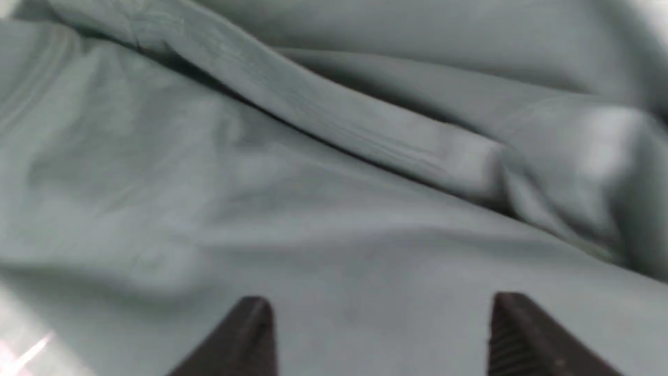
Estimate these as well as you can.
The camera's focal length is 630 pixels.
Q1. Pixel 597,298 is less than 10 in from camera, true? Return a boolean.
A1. True

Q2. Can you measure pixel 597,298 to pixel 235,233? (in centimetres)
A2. 13.2 cm.

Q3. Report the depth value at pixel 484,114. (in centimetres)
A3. 25.5 cm.

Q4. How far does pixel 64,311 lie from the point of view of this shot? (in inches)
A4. 10.1 in.

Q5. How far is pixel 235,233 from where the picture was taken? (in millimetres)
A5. 243 mm.

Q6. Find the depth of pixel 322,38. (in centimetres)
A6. 26.0 cm.

